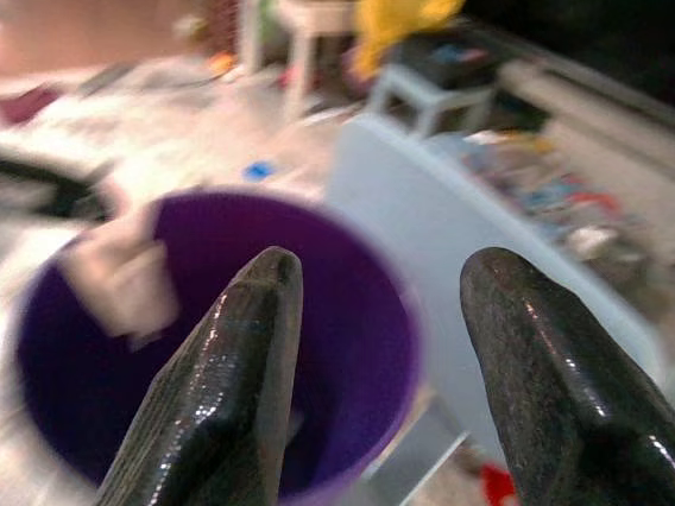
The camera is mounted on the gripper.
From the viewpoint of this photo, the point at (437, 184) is 44cm away.
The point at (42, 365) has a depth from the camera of 34cm.
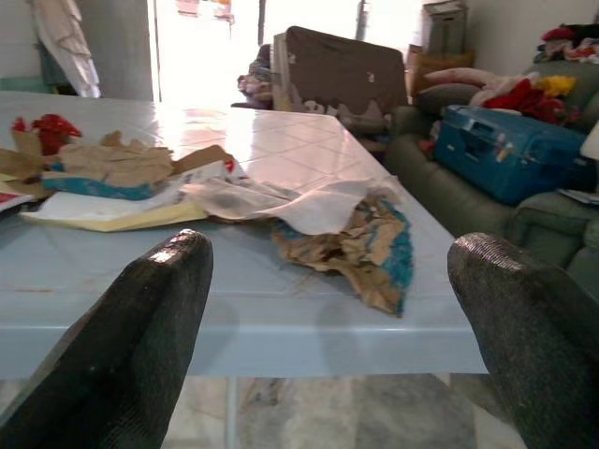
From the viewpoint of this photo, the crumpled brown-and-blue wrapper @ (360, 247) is 26cm away.
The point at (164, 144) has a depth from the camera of 58cm.
